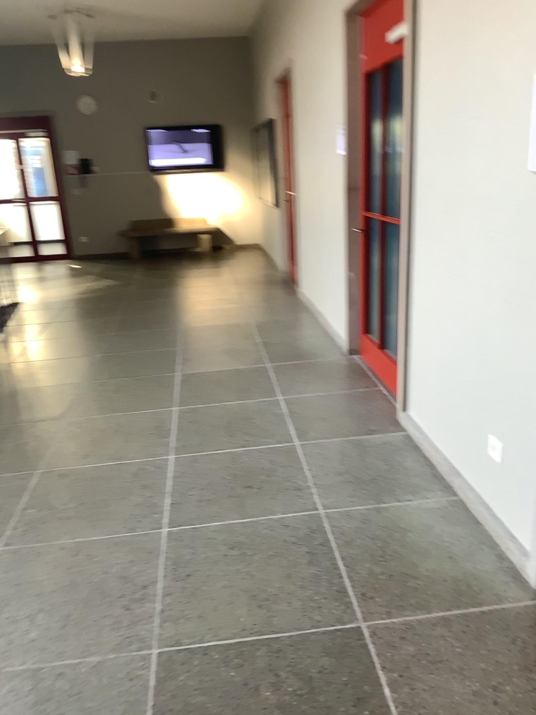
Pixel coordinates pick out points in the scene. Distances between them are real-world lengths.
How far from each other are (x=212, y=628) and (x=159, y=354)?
10.2 ft

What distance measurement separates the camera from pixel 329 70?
14.8ft

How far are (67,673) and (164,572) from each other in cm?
51

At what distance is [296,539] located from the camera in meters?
2.45

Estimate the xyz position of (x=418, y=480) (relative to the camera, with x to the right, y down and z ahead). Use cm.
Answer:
(71, 60, 283)

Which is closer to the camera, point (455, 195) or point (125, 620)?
point (125, 620)

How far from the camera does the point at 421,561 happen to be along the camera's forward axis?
228 centimetres

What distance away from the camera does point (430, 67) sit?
265cm

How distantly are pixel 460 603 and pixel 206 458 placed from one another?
151cm

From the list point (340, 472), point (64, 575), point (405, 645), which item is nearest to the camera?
point (405, 645)

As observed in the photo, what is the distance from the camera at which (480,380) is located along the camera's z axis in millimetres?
2418

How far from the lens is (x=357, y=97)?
13.3ft

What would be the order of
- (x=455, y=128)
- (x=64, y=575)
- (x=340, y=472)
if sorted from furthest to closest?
1. (x=340, y=472)
2. (x=455, y=128)
3. (x=64, y=575)

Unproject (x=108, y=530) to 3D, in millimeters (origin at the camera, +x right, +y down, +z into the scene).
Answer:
(-693, 758, 2568)

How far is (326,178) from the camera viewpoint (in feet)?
16.0

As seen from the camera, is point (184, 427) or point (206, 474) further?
point (184, 427)

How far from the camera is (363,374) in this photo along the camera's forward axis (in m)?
4.22

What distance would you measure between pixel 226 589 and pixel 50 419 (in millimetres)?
2060

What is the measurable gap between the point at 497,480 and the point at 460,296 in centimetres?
78

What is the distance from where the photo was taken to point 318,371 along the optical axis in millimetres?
4316

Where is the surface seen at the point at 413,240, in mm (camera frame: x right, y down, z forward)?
(731, -584, 3012)

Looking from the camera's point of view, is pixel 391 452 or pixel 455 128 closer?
pixel 455 128

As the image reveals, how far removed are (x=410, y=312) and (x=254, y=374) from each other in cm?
151
